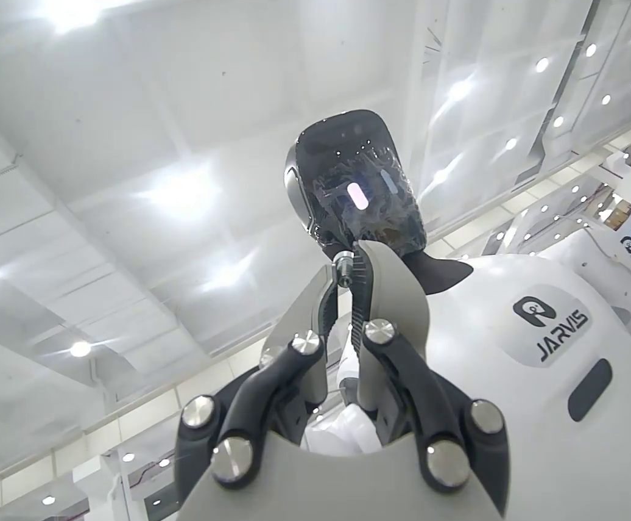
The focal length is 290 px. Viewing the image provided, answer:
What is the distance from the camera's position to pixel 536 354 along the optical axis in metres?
0.220

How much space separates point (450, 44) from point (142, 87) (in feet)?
10.724

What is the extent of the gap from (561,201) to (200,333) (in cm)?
701.9

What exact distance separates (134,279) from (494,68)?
519.9 cm

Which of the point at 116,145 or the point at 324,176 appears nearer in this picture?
the point at 324,176

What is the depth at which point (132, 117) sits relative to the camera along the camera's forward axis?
8.642 feet

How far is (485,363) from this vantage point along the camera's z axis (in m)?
0.232

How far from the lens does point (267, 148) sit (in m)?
3.199

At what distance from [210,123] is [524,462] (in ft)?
10.703

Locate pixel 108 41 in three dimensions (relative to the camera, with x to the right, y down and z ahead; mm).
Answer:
(-1649, -1740, 2272)

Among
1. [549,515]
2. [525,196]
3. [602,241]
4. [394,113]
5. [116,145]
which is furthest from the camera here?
[525,196]

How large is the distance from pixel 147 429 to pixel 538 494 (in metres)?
4.871

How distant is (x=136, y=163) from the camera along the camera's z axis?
2.869 m

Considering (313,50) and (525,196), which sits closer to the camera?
(313,50)

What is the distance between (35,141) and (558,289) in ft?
11.824

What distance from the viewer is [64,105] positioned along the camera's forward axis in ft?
7.896

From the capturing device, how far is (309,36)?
271.0 centimetres

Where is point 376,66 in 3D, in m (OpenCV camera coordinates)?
(0.672, -2.082, 3.073)

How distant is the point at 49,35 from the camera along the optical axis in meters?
2.113

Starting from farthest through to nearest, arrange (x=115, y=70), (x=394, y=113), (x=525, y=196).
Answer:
(x=525, y=196) → (x=394, y=113) → (x=115, y=70)

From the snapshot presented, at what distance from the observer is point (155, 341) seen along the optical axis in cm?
398.9

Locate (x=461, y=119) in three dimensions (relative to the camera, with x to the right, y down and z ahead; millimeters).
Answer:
(2048, -1946, 3873)

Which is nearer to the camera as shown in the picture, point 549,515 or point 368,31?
point 549,515
